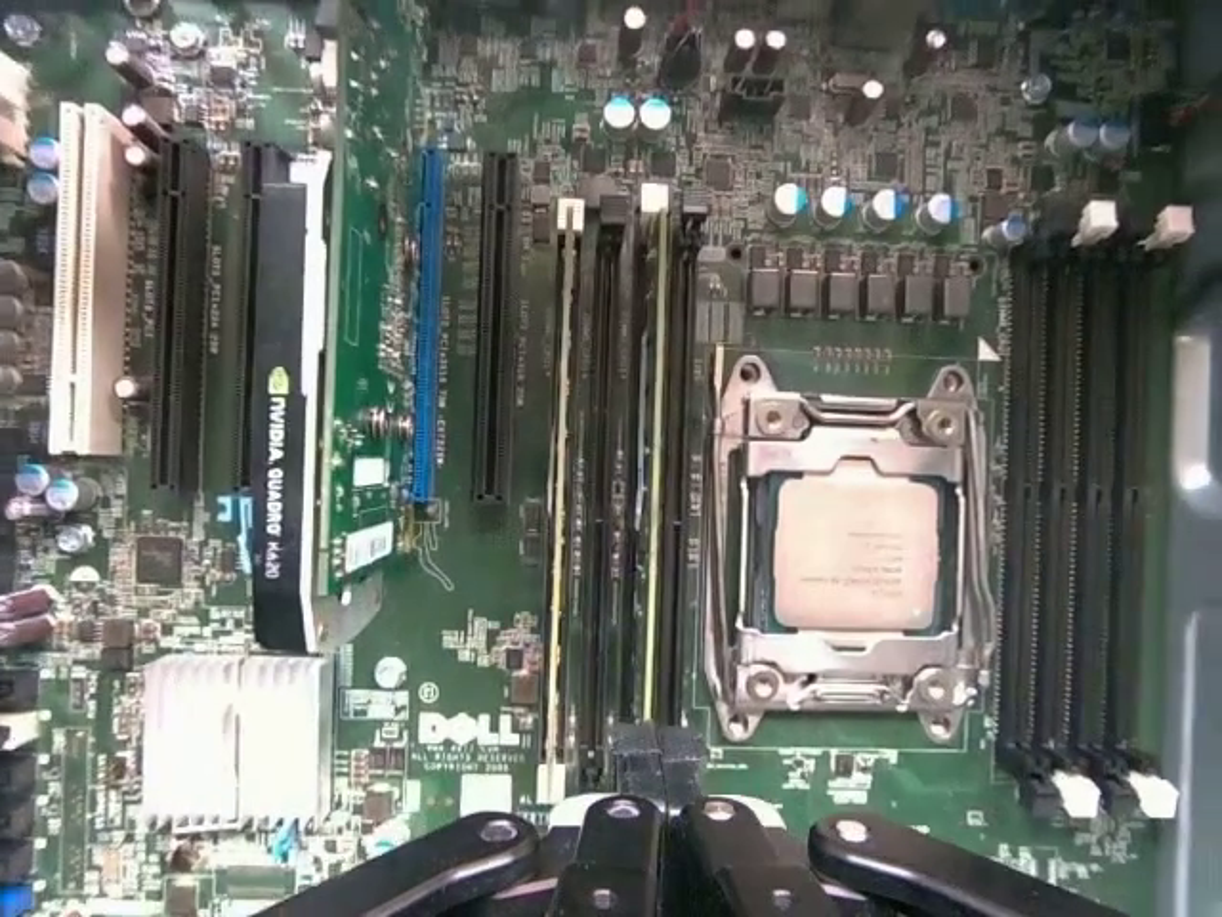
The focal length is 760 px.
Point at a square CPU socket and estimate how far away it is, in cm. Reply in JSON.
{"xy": [854, 549], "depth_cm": 19.8}
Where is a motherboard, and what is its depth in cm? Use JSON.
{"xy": [506, 381], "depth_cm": 19.7}
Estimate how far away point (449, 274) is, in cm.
20.0
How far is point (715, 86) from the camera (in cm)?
20.2
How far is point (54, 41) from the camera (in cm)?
19.5
